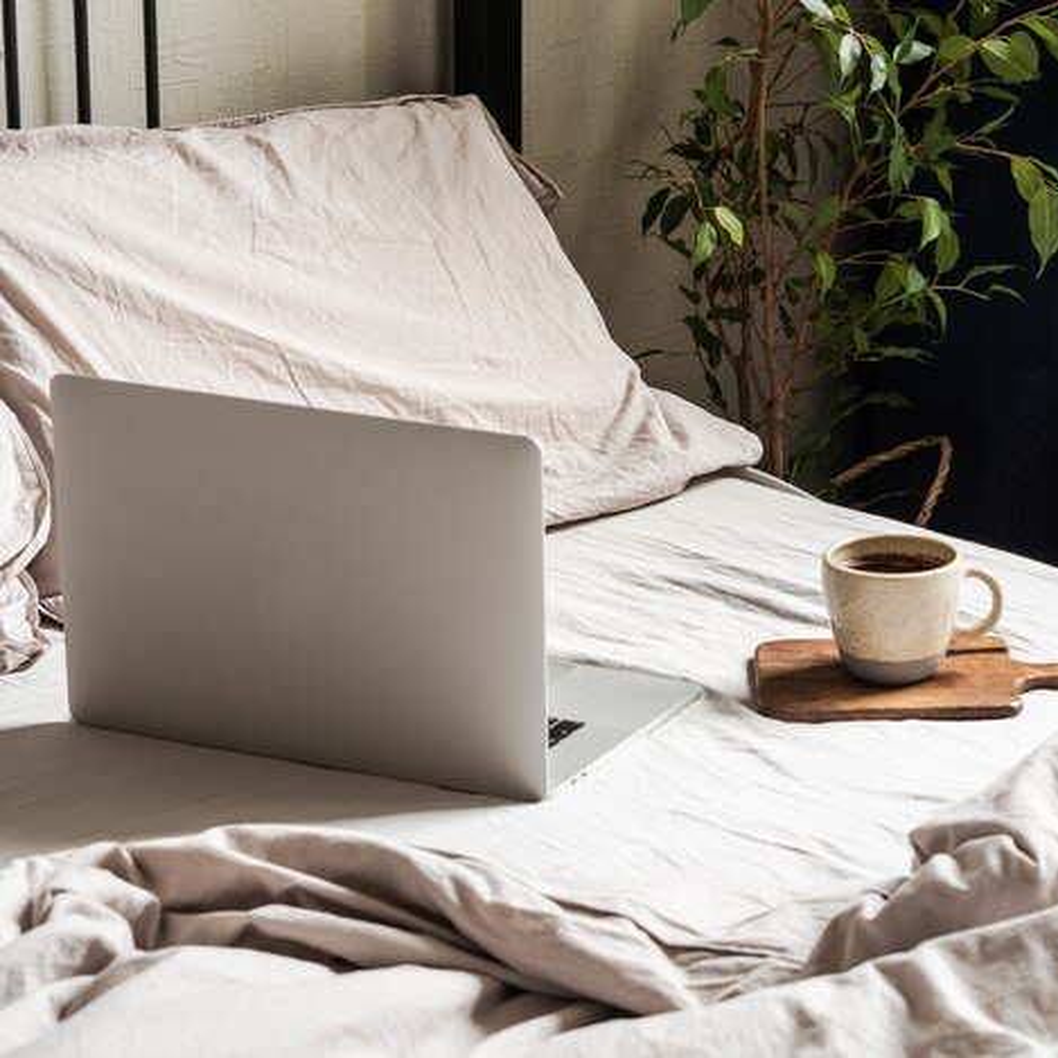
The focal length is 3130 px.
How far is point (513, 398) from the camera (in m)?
2.414
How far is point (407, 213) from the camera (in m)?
2.479
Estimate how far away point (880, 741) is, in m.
2.004
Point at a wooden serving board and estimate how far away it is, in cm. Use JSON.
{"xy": [937, 698], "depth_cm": 204.9}
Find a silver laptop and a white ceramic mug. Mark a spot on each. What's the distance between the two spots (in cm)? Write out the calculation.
Silver laptop: at (321, 594), depth ~ 189.7 cm
White ceramic mug: at (898, 603), depth ~ 204.1 cm
Offset across the image ~ 35.9 cm
Depth offset = 204.1 - 189.7 = 14.4 cm
Distance = sqrt(offset across the image**2 + depth offset**2) = sqrt(35.9**2 + 14.4**2) = 38.7 cm
